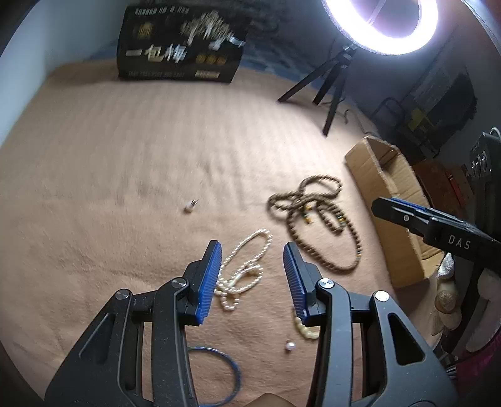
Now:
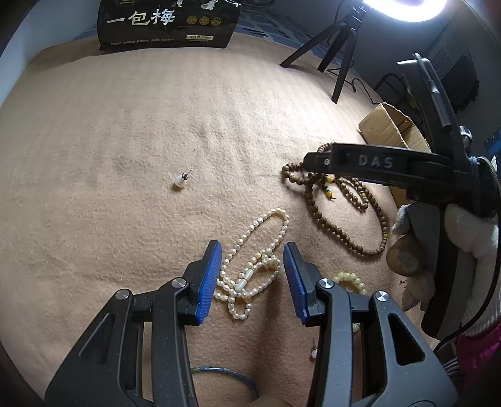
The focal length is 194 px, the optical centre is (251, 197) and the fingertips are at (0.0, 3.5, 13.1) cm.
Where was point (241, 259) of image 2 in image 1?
[233, 266]
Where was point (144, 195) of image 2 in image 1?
[162, 215]
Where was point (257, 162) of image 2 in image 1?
[249, 193]
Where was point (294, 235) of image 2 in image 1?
[275, 250]
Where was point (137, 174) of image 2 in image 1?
[157, 198]
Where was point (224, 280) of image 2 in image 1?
[219, 280]
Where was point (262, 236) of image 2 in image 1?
[249, 250]
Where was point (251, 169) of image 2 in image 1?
[244, 198]
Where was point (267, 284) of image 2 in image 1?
[251, 286]
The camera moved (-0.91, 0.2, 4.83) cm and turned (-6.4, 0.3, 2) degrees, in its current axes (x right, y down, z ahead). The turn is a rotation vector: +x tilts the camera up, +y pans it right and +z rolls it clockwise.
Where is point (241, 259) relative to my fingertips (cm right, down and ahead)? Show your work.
Same point in image 1: (233, 266)
Lens distortion: too large to triangulate
Depth by eye: about 12.7 cm
Right of the camera: about -0.6 cm
Down from the camera: about 4.2 cm
Offset = (right, down, depth) - fingertips = (-0.6, 4.2, 12.7) - (0.0, 3.5, 13.1) = (-0.6, 0.7, -0.4) cm
Between the fingers? yes
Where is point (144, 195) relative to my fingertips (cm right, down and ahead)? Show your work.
Same point in image 1: (162, 215)
Lens distortion: too large to triangulate
Depth by eye: about 12.3 cm
Right of the camera: about -7.6 cm
Down from the camera: about -0.1 cm
Offset = (right, down, depth) - fingertips = (-7.6, -0.1, 12.3) - (0.0, 3.5, 13.1) = (-7.6, -3.6, -0.8) cm
Between the fingers? no
